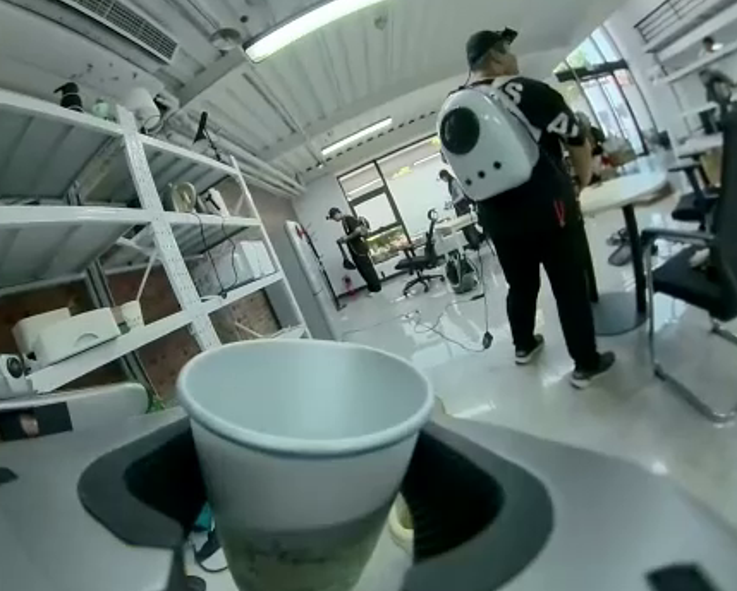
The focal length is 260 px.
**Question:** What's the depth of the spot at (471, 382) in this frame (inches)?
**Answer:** 59.5 inches

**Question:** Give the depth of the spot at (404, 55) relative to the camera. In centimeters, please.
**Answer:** 246.4 centimeters

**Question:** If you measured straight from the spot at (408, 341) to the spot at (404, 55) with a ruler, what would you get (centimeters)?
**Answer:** 320.9 centimeters

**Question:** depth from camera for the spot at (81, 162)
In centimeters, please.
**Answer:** 60.6 centimeters

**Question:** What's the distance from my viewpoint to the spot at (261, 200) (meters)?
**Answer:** 3.585 meters

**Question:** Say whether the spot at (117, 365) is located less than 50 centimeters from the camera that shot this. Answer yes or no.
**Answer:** no

